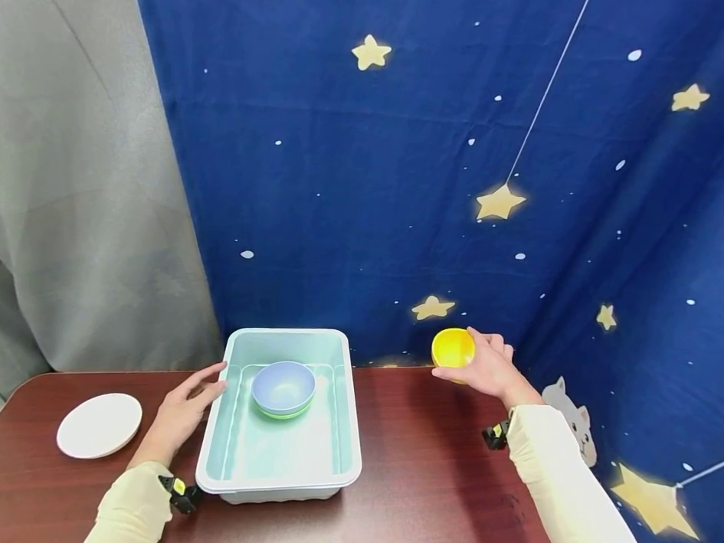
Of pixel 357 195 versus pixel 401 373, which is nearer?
pixel 357 195

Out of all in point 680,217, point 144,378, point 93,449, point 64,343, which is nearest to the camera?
point 680,217

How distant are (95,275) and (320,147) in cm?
40.6

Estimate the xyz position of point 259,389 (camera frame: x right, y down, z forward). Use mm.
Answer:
(-180, 231, 635)

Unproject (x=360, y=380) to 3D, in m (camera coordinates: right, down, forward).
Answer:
(-0.002, 0.254, 0.759)

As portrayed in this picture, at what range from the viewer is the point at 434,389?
2.483 feet

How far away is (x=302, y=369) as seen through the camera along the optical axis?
673 mm

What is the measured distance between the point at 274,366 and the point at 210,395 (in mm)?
148

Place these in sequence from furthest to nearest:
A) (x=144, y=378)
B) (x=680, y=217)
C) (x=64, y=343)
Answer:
(x=144, y=378) > (x=64, y=343) > (x=680, y=217)

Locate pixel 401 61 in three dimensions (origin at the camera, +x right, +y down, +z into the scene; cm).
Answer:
(4.1, -24.8, 38.4)

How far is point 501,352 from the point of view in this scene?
0.57 metres

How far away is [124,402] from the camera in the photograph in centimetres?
58.9

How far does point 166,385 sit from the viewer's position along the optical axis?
687 millimetres

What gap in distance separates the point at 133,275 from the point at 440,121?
1.624 ft

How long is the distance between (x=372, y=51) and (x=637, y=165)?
41.3cm

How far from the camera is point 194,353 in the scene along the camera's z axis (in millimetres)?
680

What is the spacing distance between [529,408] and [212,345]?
21.17 inches

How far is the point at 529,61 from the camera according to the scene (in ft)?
1.31

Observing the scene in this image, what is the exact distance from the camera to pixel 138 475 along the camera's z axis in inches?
16.81

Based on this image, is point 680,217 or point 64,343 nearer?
point 680,217

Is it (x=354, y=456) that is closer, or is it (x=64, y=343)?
(x=354, y=456)

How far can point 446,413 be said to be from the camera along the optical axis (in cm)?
71.5

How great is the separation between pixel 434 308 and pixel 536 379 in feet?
1.00
